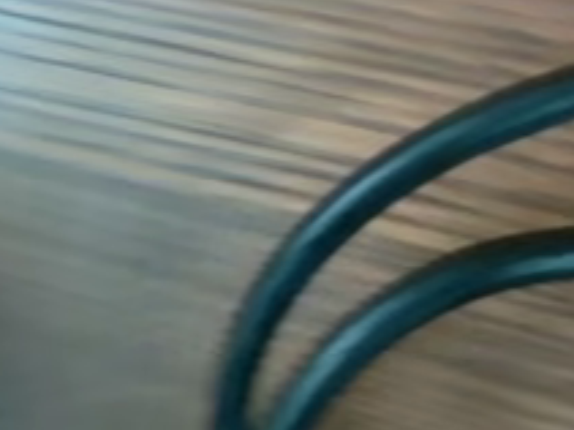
In this image, the depth of pixel [322, 284] is roughly 13.2 cm.
Pixel [74, 115] sits 14.0 cm from the camera.
In camera coordinates, pixel [382, 319] has a depth of 12.9 cm.
